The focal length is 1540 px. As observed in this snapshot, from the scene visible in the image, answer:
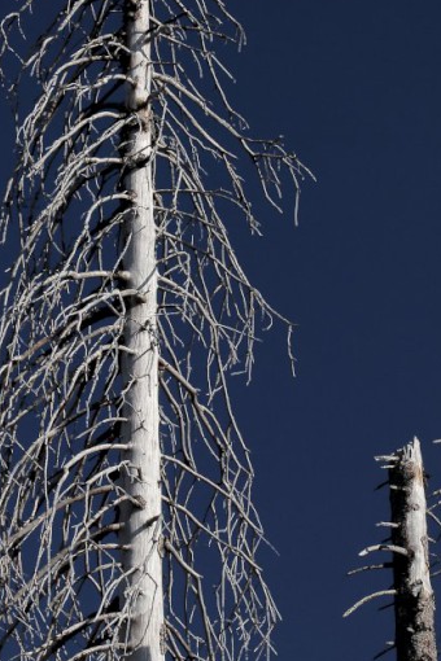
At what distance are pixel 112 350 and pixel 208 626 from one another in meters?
1.68

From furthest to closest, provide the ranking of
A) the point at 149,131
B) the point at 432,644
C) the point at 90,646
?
the point at 432,644
the point at 149,131
the point at 90,646

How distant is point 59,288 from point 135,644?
6.82 feet

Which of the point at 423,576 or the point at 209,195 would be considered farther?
the point at 423,576

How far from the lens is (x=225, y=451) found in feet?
30.7

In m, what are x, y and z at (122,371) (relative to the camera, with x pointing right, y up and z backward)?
(-0.58, -0.24, -9.19)

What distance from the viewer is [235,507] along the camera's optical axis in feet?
29.9

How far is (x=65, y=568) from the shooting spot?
854cm

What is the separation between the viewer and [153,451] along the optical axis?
8967 millimetres

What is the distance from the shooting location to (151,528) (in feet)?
28.7

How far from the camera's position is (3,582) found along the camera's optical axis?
321 inches

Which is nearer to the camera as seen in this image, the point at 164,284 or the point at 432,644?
the point at 164,284

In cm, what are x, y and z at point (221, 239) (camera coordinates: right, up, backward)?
(0, 58, -973)

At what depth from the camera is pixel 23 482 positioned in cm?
860

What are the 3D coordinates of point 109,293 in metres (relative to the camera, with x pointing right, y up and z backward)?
(-0.65, 0.22, -9.05)

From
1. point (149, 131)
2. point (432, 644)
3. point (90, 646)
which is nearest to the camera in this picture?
point (90, 646)

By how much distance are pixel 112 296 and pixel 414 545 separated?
522 centimetres

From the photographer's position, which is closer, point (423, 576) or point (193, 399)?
point (193, 399)

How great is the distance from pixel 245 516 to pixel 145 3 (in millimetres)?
3606

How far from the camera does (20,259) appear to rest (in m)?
9.23

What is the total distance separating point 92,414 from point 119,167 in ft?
5.54

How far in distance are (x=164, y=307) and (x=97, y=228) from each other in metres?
0.65

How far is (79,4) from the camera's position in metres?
9.94
